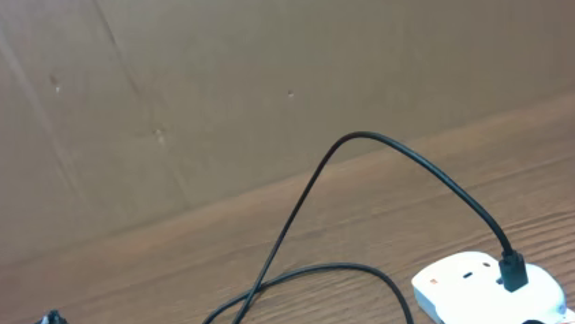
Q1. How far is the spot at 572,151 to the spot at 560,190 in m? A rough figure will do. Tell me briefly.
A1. roughly 0.08 m

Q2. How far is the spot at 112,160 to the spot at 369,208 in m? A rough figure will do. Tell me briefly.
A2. roughly 0.38 m

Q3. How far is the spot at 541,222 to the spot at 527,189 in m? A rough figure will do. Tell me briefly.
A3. roughly 0.06 m

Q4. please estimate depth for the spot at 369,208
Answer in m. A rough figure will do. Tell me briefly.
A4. Its depth is about 0.51 m.

